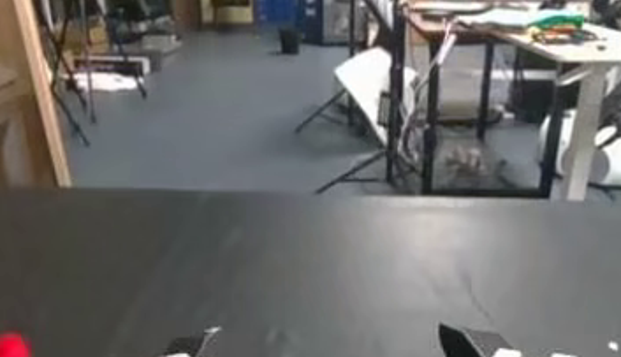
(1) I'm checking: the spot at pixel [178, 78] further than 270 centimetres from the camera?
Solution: Yes
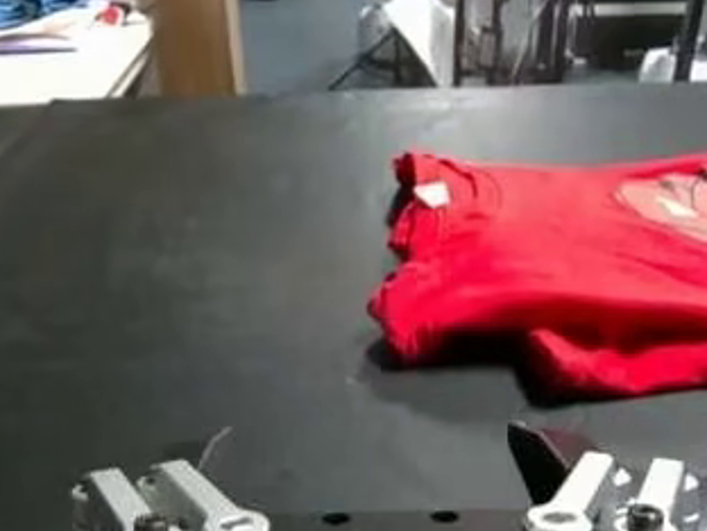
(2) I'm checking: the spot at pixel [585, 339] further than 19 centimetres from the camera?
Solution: Yes
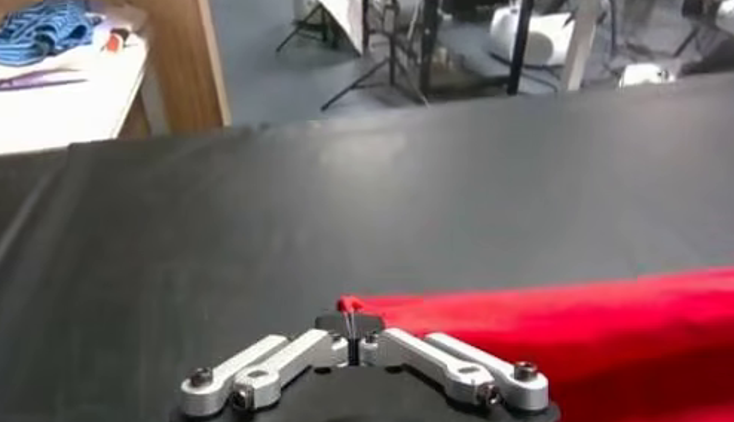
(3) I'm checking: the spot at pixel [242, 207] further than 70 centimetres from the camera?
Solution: No
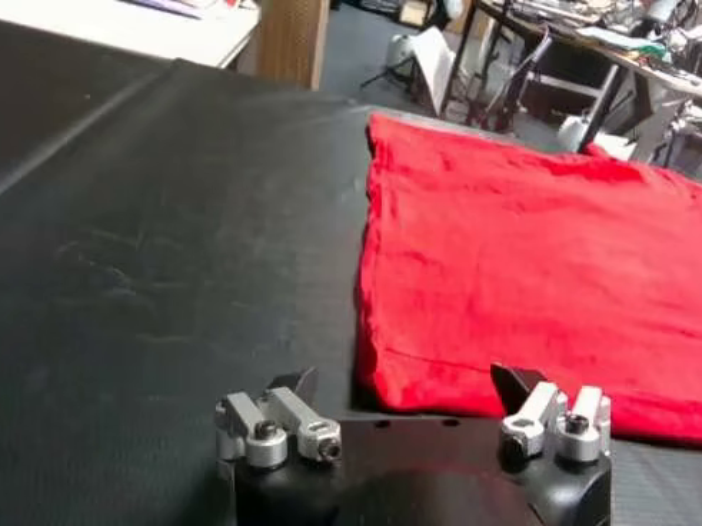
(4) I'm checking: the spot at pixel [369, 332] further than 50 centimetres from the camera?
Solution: No
